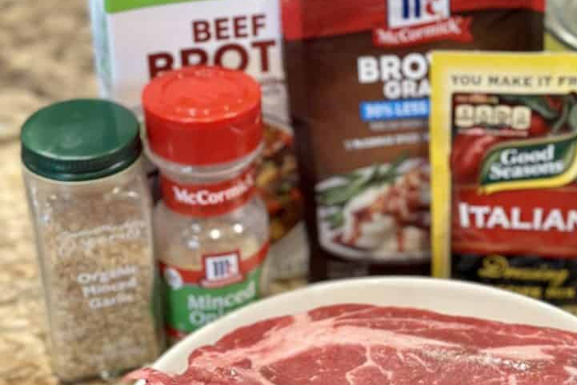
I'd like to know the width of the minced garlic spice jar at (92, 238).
Roughly 4.3 centimeters.
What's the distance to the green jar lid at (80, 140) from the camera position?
Roughly 66.4 centimeters.
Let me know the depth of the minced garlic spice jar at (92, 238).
Roughly 67.8 centimeters.
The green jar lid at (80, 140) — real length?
Roughly 4.3 centimeters.
